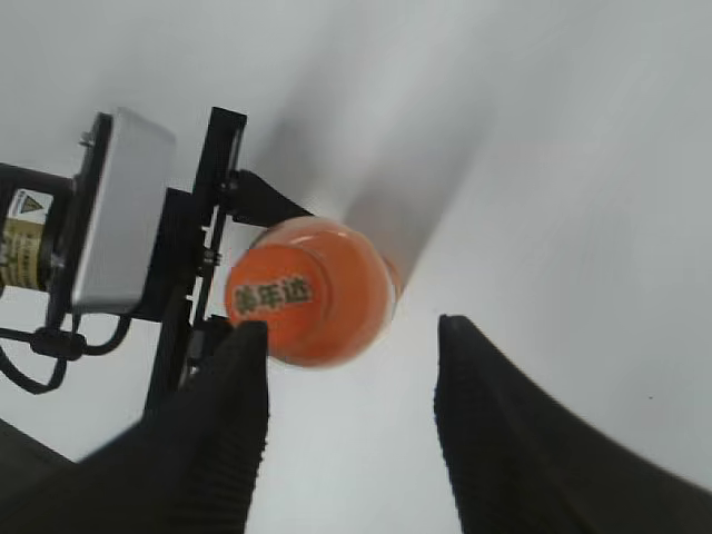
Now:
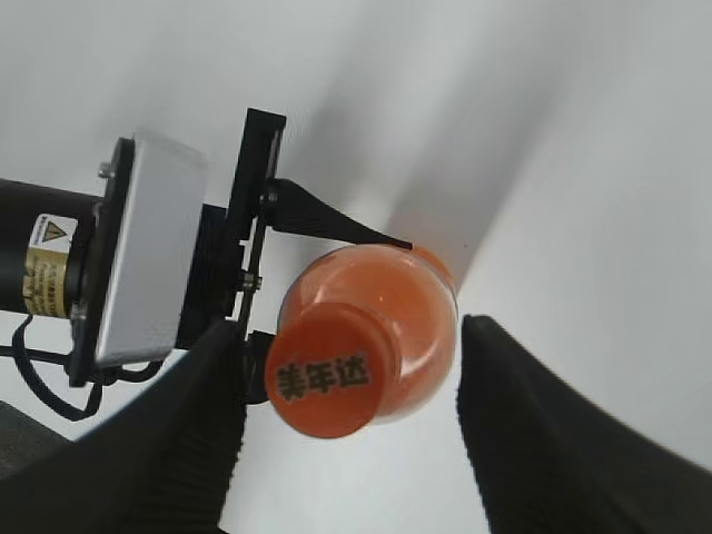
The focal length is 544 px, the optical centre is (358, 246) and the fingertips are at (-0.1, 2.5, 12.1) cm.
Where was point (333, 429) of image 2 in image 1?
[278, 338]
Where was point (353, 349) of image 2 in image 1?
[297, 274]
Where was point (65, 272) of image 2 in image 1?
[40, 242]
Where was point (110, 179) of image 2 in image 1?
[89, 147]
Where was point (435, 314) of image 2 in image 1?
[372, 278]
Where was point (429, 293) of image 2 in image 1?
[368, 260]
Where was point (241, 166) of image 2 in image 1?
[205, 157]
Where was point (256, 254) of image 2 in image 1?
[217, 234]
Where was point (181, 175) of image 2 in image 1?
[154, 147]
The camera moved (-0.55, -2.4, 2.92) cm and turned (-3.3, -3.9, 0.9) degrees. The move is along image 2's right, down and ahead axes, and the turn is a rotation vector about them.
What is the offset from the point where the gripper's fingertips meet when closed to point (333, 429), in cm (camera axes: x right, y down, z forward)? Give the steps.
In image 1: (278, 338)
Lens distortion: small
With the camera's turn undone = (278, 338) rotated by (3.3, 3.9, -0.9) degrees = (317, 306)
Shift in y = 306 - 429 = -123 px
Pixels from centre = 306 - 246 = 60 px
Depth = (focal length * move down - pixels from centre * move ahead) / shift = (544 * (-2.4) - 60 * 2.92) / (-123) = (-1305.6 - 175.2) / (-123) = -1480.8 / (-123) = 12.0 cm
Right of the camera = (x - centre x) * depth / focal length = (333 - 358) * 12.0 / 544 = -0.6 cm
Down from the camera = (y - centre y) * depth / focal length = (429 - 246) * 12.0 / 544 = 4.0 cm
From the fingertips = (right, down, depth) - fingertips = (-0.6, 4.0, 12.0) - (-0.1, 2.5, 12.1) = (-0.5, 1.5, -0.1) cm
Between the fingers? maybe
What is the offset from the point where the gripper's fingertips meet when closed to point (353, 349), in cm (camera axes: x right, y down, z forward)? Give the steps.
In image 1: (297, 274)
Lens distortion: small
With the camera's turn undone = (297, 274) rotated by (3.3, 3.9, -0.9) degrees = (335, 243)
Shift in y = 243 - 349 = -106 px
Pixels from centre = 243 - 246 = -3 px
Depth = (focal length * move down - pixels from centre * move ahead) / shift = (544 * (-2.4) - (-3) * 2.92) / (-106) = (-1305.6 - (-8.76)) / (-106) = -1296.84 / (-106) = 12.2 cm
Right of the camera = (x - centre x) * depth / focal length = (353 - 358) * 12.2 / 544 = -0.1 cm
Down from the camera = (y - centre y) * depth / focal length = (349 - 246) * 12.2 / 544 = 2.3 cm
From the fingertips = (right, down, depth) - fingertips = (-0.1, 2.3, 12.2) - (-0.1, 2.5, 12.1) = (0.0, -0.2, 0.1) cm
Between the fingers? yes
